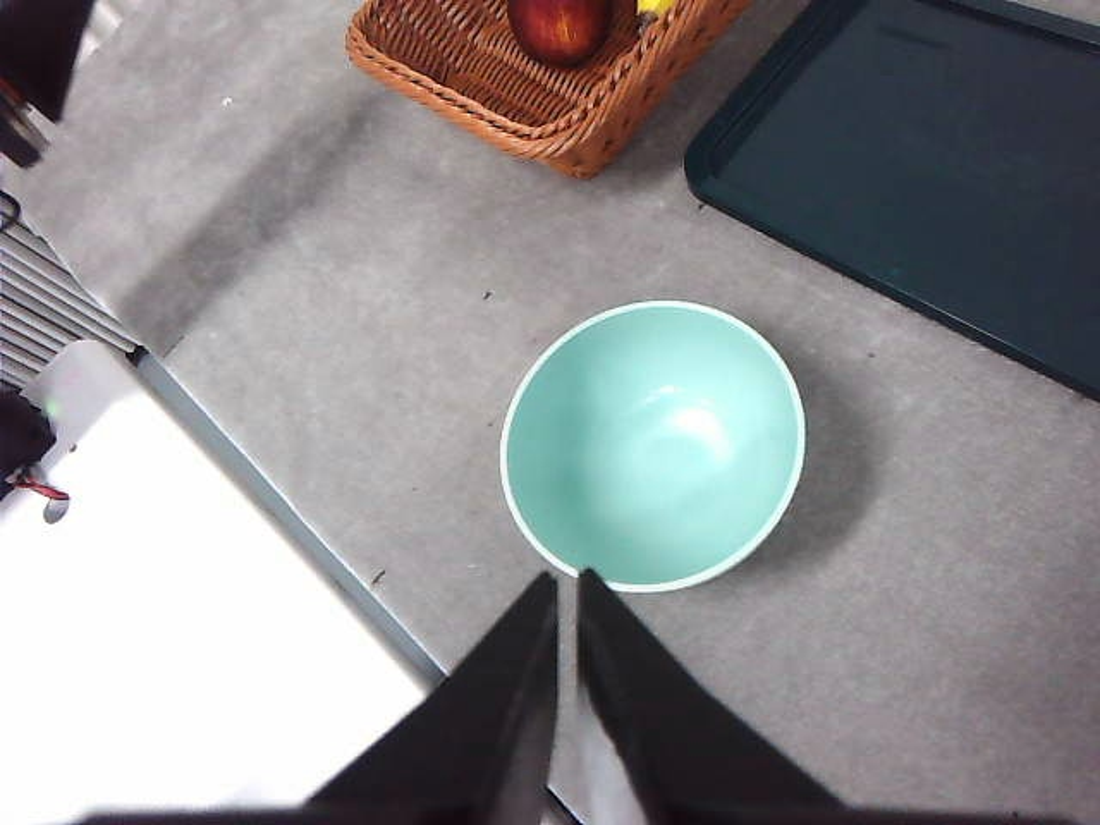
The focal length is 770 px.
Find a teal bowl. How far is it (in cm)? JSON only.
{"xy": [653, 446], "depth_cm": 35.3}
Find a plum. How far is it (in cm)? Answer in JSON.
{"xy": [561, 26], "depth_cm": 42.0}
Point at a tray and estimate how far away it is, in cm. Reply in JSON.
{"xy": [928, 153], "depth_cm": 36.6}
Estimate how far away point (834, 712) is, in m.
0.29
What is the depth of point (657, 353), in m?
0.34
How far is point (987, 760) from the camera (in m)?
0.27
